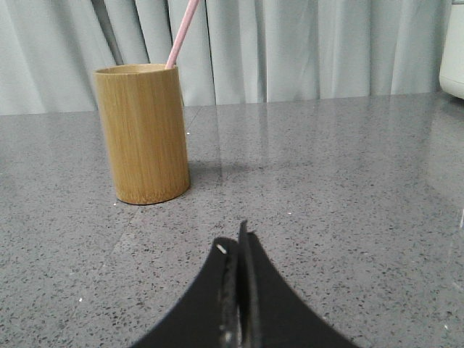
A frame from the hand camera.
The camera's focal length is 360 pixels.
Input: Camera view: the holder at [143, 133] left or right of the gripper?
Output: It's left for the holder at [143, 133].
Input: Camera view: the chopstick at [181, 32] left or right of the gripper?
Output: It's left for the chopstick at [181, 32].
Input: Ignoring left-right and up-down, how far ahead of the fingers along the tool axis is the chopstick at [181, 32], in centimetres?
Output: Around 25.9 centimetres to go.
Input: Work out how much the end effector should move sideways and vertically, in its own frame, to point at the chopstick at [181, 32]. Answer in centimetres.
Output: You'd move 5.0 centimetres to the left and 6.9 centimetres up.
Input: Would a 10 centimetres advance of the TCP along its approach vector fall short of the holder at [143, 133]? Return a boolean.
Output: true
